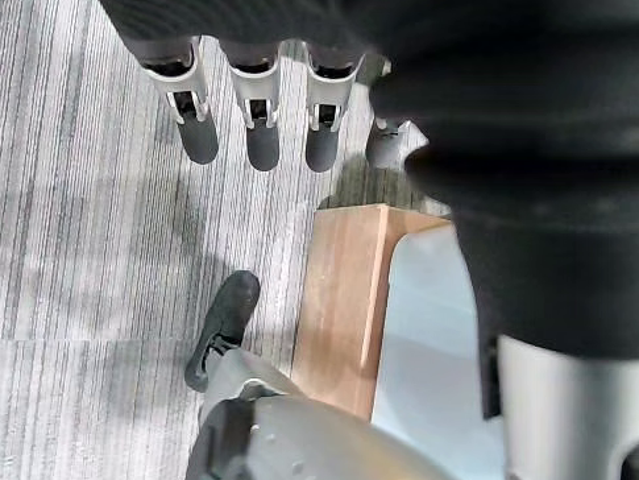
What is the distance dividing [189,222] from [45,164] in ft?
0.63

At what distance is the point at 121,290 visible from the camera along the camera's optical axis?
1.772 feet

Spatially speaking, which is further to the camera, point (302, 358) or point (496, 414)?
point (302, 358)

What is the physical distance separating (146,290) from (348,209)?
31.0 centimetres

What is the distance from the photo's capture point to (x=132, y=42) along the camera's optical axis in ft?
0.29

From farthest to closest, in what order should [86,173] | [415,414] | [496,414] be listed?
1. [86,173]
2. [415,414]
3. [496,414]

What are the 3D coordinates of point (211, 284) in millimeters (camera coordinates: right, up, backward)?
(-162, -66, -588)

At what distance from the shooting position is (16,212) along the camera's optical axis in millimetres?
483

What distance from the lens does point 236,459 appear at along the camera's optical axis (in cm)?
27.3

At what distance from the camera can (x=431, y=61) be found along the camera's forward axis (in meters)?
0.06

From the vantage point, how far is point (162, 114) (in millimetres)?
550

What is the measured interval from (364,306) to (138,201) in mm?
341

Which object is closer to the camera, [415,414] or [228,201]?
[415,414]

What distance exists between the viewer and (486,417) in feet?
0.25

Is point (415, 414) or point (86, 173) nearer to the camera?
point (415, 414)

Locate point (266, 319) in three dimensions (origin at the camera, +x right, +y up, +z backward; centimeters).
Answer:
(-8.4, -12.6, -63.0)

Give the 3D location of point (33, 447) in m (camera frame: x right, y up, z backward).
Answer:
(-0.372, -0.269, -0.511)

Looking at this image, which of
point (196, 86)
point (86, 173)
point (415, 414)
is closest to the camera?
point (196, 86)

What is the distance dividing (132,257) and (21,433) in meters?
0.26

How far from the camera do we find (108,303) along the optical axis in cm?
53.5

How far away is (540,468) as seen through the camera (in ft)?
0.22

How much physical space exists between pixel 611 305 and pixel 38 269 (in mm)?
599

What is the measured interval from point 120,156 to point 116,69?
0.389 feet
